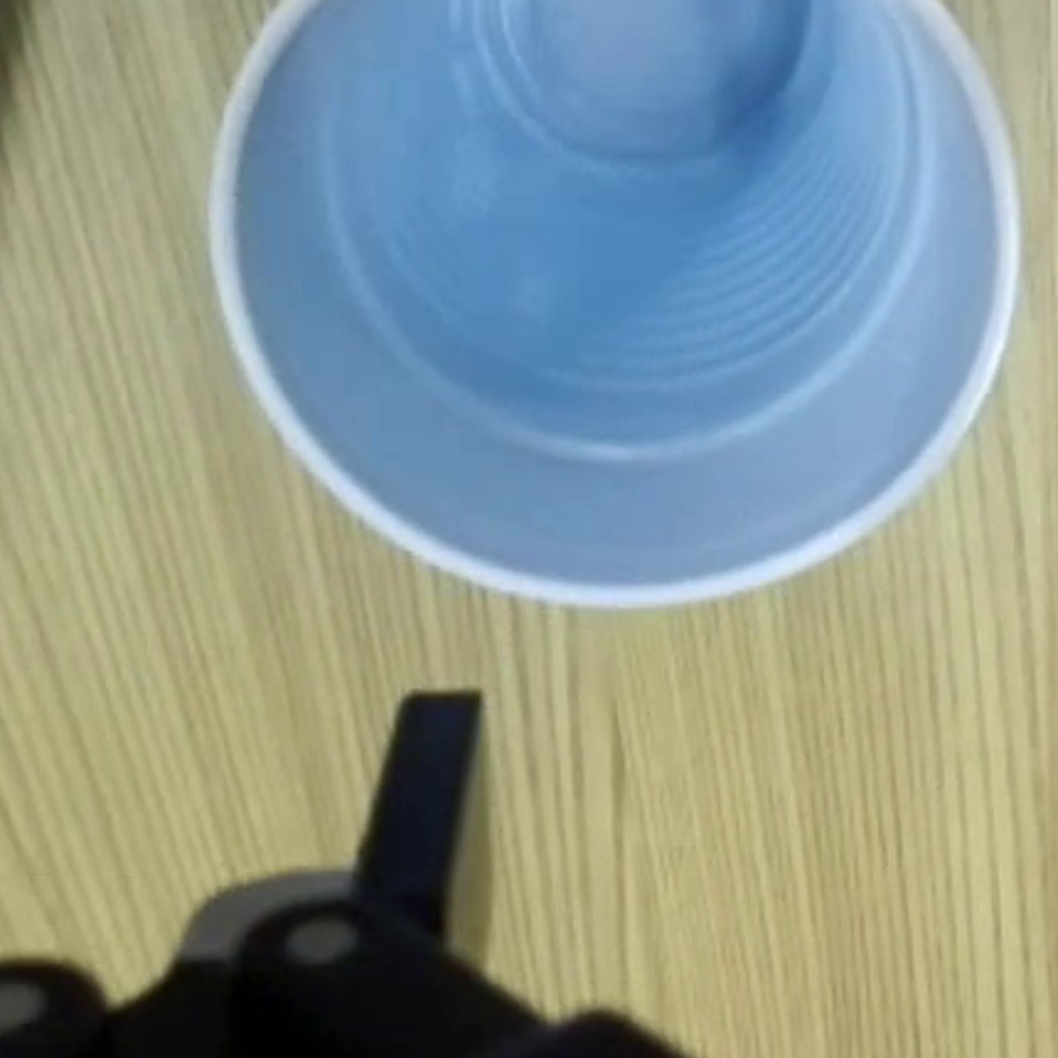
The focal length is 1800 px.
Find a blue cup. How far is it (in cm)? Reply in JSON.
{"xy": [623, 210], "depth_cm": 30.6}
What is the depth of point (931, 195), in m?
0.228
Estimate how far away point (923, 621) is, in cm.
36.7
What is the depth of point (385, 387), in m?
0.235
